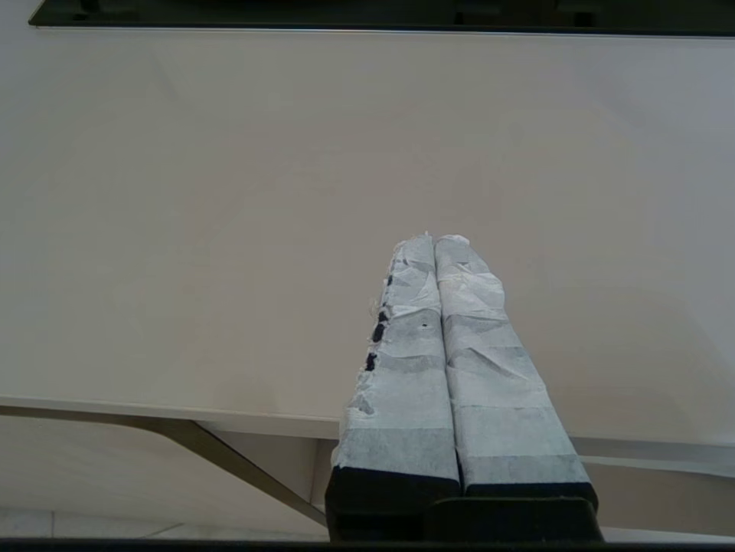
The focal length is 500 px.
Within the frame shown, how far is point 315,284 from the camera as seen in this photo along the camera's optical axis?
262 millimetres

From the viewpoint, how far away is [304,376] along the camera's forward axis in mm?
237

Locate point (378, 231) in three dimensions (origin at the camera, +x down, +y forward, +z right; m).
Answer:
(-0.025, 0.277, 0.007)

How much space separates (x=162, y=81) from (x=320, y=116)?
0.121 meters

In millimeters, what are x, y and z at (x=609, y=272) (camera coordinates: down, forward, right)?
(-2, 252, 126)

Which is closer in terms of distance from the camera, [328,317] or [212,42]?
[328,317]

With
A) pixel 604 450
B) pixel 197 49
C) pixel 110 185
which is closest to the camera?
pixel 604 450

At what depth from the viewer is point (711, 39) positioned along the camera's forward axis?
33.6cm

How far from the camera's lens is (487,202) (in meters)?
0.281

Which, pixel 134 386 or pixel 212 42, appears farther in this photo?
pixel 212 42

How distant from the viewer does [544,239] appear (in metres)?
0.266

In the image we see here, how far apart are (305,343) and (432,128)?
0.527 ft

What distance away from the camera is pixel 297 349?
0.801 ft

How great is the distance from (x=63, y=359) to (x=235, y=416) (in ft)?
0.309

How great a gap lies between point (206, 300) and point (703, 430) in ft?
0.799

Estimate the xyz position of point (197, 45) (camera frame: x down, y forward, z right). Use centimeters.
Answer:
(-16.9, 37.2, -12.4)

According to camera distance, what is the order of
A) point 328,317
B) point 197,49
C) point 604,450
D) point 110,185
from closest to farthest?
point 604,450
point 328,317
point 110,185
point 197,49

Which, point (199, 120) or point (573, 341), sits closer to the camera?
point (573, 341)

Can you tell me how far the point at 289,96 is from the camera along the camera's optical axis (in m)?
0.338

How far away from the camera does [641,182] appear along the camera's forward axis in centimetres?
28.0

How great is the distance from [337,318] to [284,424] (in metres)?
0.056

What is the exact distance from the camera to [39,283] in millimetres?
275
